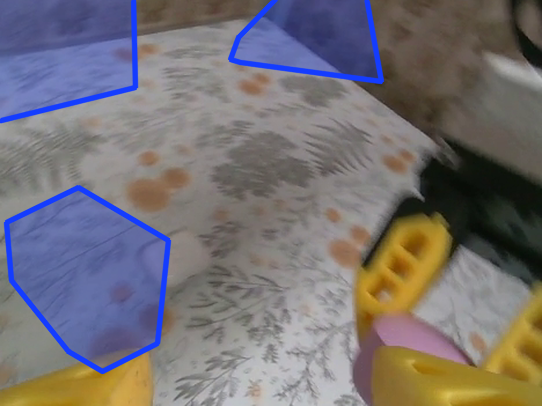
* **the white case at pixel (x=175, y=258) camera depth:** 0.39 m
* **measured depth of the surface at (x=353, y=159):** 0.63 m
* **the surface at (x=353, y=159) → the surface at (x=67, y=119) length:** 0.37 m
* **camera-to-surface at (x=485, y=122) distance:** 0.13 m
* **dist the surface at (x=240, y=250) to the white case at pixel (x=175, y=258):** 0.08 m
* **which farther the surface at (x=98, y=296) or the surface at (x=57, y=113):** the surface at (x=57, y=113)
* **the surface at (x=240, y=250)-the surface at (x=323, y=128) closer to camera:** the surface at (x=240, y=250)
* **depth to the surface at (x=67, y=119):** 0.50 m
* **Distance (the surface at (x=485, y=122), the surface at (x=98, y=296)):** 0.33 m
